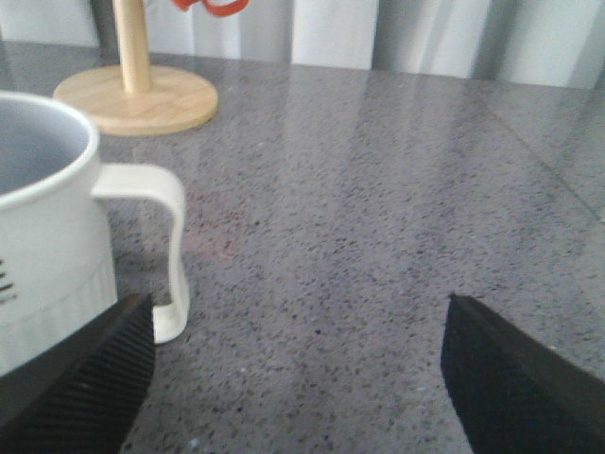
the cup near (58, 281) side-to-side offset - left: 76 mm
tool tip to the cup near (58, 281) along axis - 27 mm
